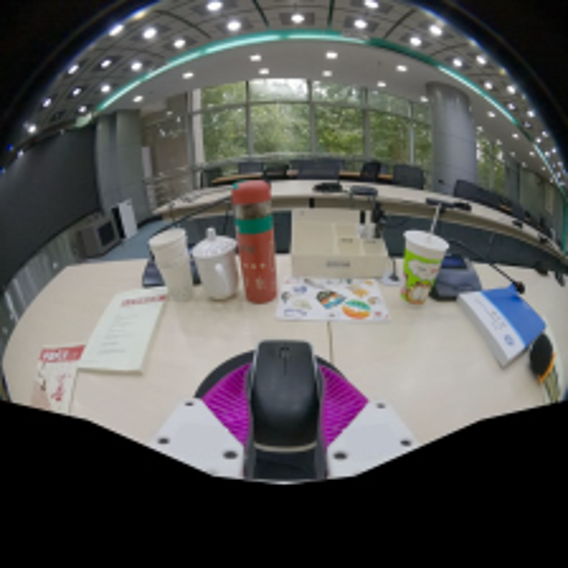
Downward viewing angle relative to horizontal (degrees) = 33
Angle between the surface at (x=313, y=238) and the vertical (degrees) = 63
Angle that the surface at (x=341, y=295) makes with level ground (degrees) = 1
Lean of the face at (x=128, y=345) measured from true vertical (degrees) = 89
